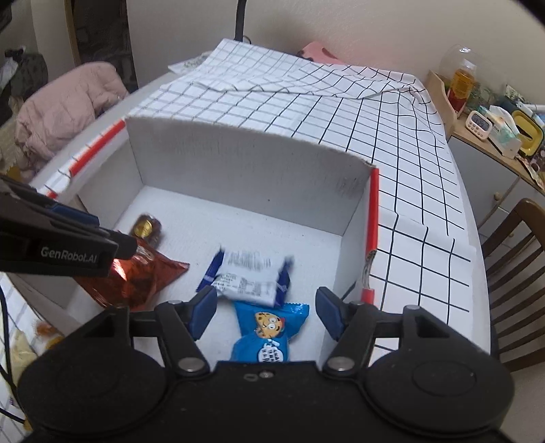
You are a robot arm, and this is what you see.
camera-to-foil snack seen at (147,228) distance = 0.251 metres.
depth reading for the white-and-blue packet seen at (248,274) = 0.236 metres.
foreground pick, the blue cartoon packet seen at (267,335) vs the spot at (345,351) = The spot at (345,351).
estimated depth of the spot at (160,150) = 0.266 metres.
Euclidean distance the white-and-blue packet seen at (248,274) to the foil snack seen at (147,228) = 0.121 metres.
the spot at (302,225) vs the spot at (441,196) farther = The spot at (441,196).
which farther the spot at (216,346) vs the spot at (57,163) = The spot at (57,163).
